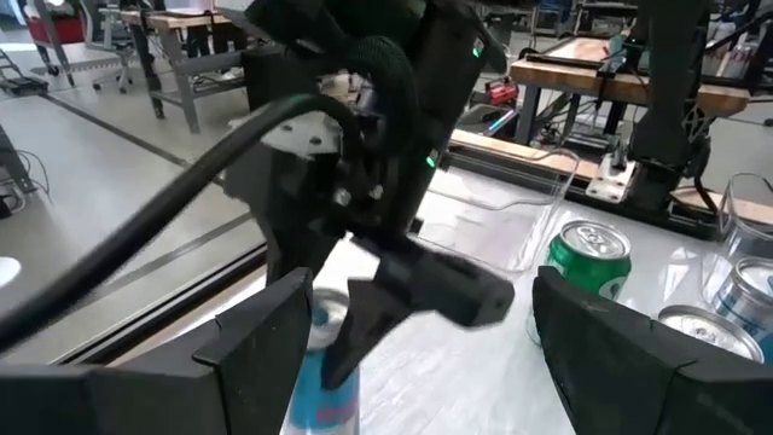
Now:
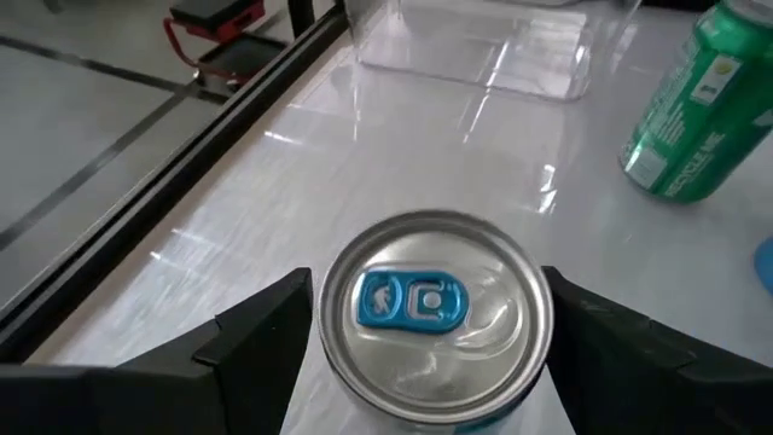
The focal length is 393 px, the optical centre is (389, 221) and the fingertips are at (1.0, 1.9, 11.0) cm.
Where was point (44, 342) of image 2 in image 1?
[120, 356]
